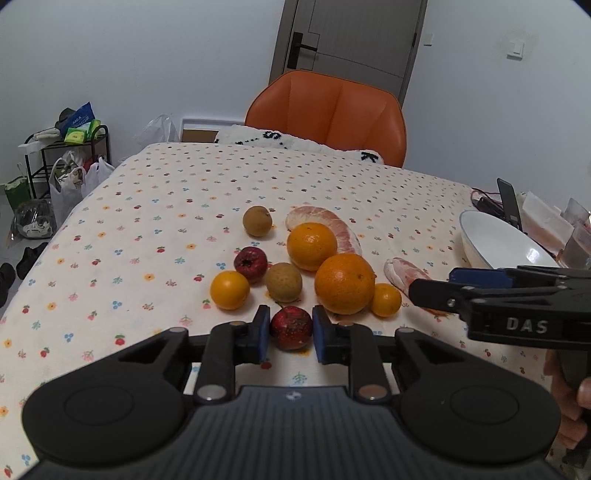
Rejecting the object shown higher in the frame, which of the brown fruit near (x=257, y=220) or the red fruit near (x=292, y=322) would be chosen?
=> the red fruit
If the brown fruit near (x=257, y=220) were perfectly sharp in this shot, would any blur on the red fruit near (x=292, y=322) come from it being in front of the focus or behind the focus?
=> in front of the focus
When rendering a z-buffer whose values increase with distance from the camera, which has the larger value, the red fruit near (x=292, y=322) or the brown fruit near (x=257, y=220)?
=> the brown fruit
